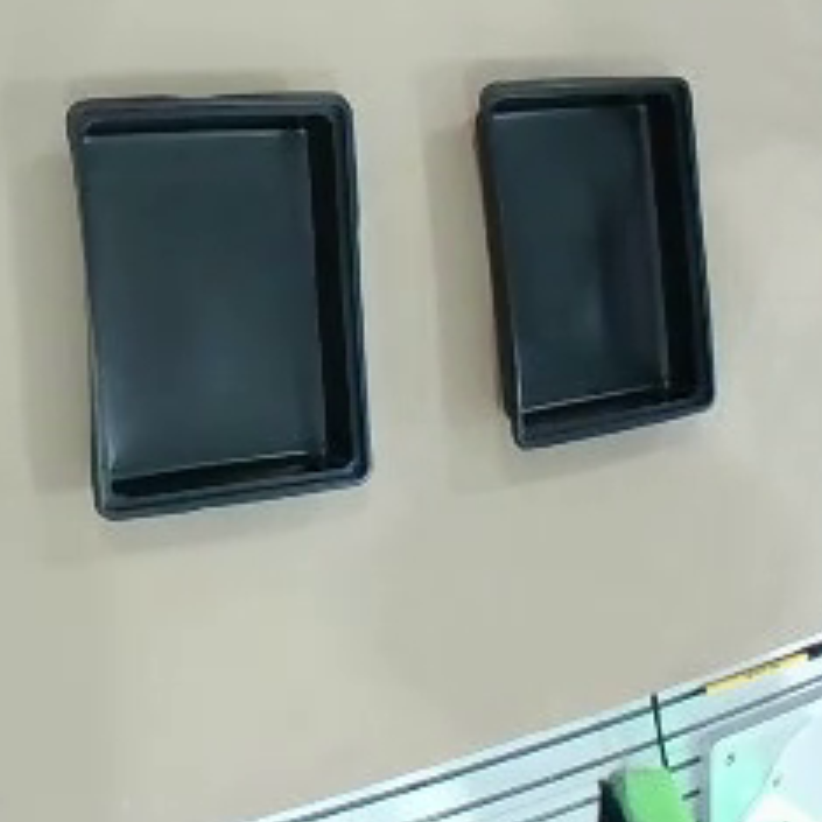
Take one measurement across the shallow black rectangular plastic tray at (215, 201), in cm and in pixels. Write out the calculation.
Physical span ≈ 19.0 cm
Edges: (207, 98), (236, 503)
Apparent span = √((236 - 207)² + (503 - 98)²) = 406 px
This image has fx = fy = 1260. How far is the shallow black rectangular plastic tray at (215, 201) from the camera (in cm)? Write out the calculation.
Distance from the camera = focal length × physical span / apparent span = 1260 × 19.0 / 406 = 59.0 cm
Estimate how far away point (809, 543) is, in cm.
77.5
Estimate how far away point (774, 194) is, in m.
0.727
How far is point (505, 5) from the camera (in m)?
0.644
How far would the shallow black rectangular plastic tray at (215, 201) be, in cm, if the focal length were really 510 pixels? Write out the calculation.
Distance from the camera = focal length × physical span / apparent span = 510 × 19.0 / 406 = 23.9 cm
